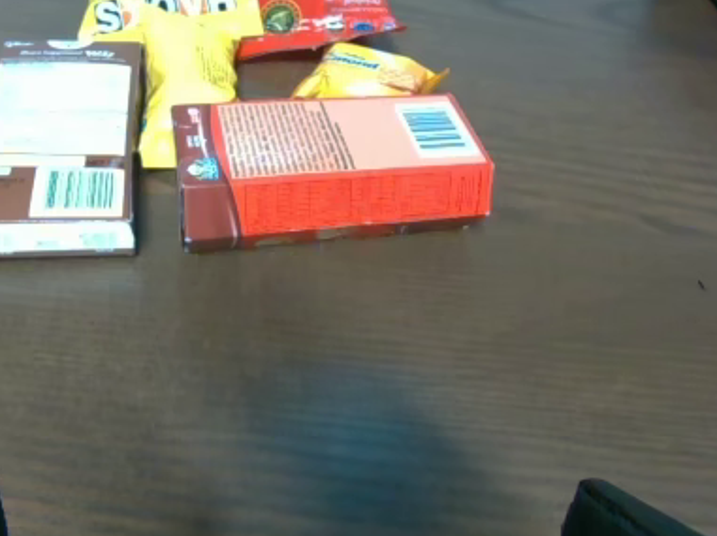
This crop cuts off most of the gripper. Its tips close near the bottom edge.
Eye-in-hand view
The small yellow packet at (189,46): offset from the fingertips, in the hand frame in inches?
left 1.9 in, up 1.9 in and forward 11.2 in
